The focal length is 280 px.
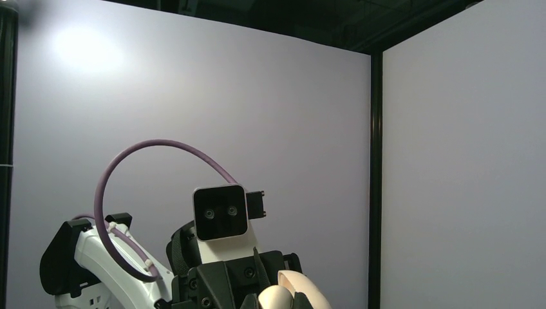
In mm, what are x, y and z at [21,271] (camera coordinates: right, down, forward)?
(-561, 262, 625)

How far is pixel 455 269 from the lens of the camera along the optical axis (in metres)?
0.711

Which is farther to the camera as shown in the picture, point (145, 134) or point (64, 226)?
point (145, 134)

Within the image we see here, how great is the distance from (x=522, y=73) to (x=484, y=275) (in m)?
0.459

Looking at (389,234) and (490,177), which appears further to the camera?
(389,234)

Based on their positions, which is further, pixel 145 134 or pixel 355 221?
pixel 355 221

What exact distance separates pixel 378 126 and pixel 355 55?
254 millimetres

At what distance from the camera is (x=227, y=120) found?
2.593 ft

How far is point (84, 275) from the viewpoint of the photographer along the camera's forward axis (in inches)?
16.22

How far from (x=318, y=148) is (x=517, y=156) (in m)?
0.484

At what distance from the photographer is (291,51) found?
86.1 cm

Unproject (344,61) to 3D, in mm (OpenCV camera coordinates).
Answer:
(250, -314, 928)

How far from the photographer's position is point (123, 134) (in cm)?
69.9

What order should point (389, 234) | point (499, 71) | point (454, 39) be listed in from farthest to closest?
point (389, 234)
point (454, 39)
point (499, 71)

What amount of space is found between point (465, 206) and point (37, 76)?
1076 millimetres

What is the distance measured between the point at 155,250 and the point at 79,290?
313mm

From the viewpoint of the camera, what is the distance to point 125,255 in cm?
35.1

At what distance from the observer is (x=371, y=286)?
0.957 m

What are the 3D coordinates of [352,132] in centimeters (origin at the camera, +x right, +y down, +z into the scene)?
(27.9, -7.8, 94.2)

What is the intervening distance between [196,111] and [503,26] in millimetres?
754

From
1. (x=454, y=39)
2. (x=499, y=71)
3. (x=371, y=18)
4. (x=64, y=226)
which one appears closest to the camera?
(x=64, y=226)

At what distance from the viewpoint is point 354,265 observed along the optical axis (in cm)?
94.6

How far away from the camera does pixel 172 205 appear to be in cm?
73.6
